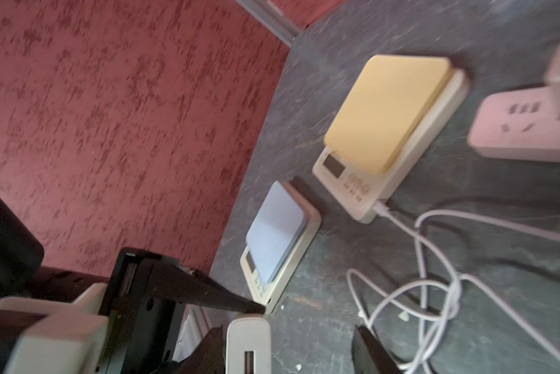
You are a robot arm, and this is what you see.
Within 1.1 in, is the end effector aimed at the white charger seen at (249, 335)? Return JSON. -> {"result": false}
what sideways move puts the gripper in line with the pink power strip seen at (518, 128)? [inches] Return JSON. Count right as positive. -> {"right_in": 7}
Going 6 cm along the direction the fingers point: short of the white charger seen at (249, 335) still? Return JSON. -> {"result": false}
